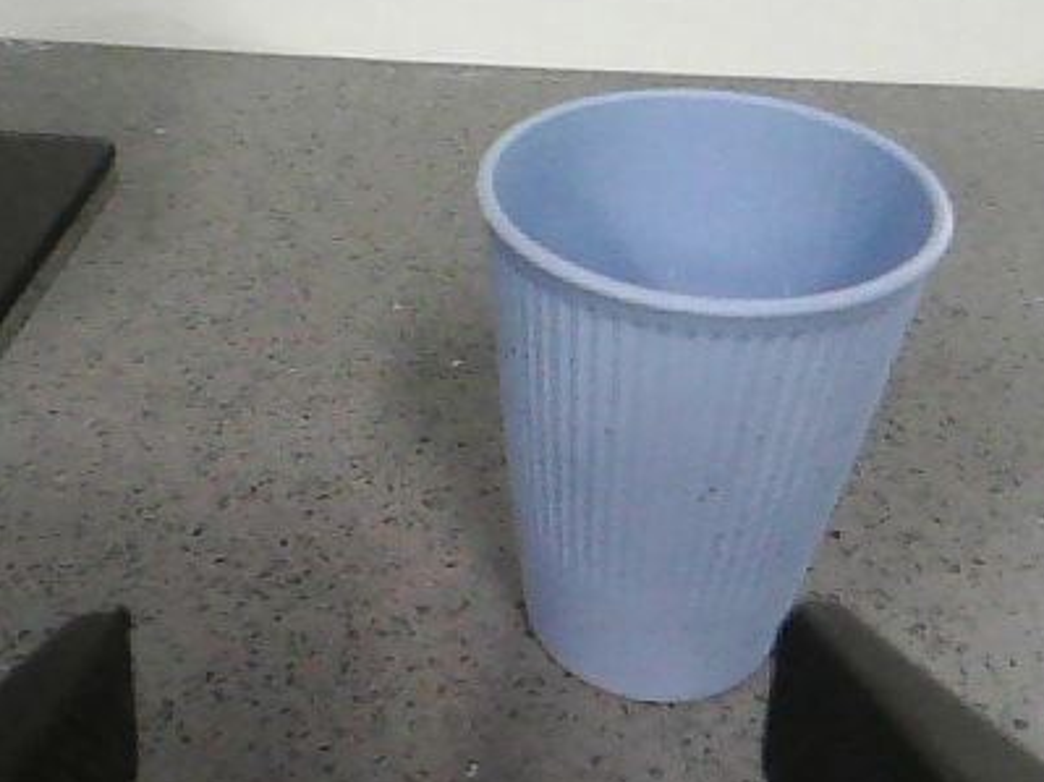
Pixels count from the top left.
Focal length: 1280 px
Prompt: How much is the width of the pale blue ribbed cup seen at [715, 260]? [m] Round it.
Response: about 0.07 m

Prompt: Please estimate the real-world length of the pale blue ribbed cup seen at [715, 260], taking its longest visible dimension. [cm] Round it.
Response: about 12 cm

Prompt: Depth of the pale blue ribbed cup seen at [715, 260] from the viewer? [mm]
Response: about 266 mm

